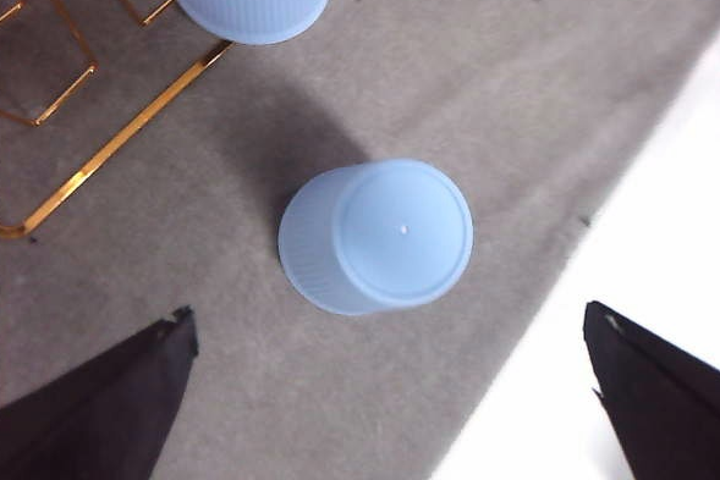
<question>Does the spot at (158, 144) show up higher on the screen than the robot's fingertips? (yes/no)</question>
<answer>Yes.</answer>
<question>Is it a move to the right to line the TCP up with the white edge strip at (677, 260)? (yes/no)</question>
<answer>Yes.</answer>
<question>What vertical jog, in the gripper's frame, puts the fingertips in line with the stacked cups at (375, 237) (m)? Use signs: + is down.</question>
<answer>0.020</answer>
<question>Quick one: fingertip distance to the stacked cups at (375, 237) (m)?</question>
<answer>0.088</answer>
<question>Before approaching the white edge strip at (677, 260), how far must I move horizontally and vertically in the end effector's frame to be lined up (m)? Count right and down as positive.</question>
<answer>[0.201, 0.116]</answer>
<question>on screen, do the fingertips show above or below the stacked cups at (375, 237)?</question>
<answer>Below.</answer>
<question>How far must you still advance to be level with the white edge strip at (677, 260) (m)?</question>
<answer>0.247</answer>
